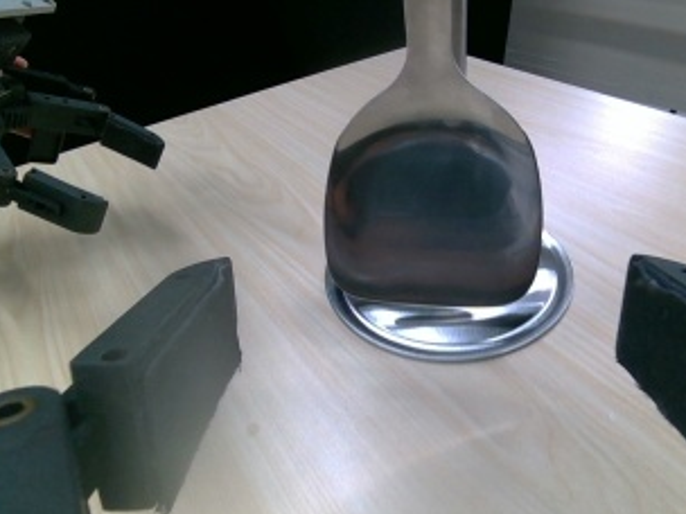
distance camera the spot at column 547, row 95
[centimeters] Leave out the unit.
49

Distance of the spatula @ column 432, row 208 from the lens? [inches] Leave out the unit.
7

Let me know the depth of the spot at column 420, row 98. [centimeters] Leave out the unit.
18

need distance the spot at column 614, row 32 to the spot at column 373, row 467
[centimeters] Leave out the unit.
163

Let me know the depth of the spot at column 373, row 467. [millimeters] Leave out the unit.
206

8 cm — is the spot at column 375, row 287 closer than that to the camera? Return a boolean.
false

